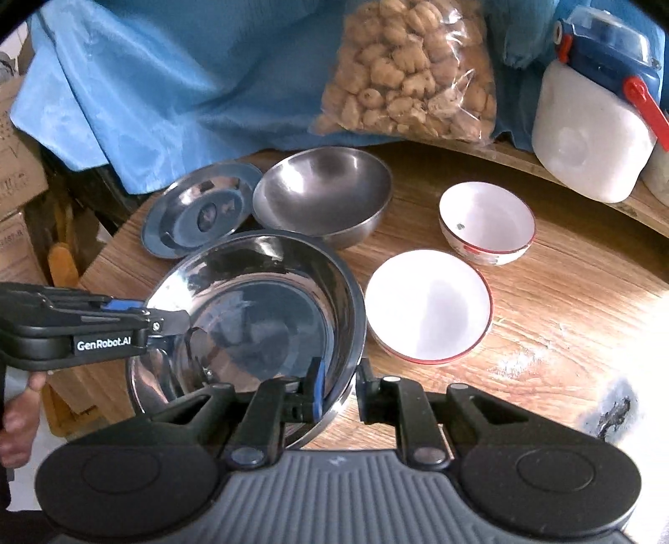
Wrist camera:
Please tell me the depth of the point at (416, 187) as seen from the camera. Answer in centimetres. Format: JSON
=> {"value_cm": 31.2}
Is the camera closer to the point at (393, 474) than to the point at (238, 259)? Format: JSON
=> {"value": true}
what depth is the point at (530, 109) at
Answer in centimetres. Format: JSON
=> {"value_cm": 21.4}
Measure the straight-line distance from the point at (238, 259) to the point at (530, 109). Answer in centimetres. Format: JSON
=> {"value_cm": 29.2}
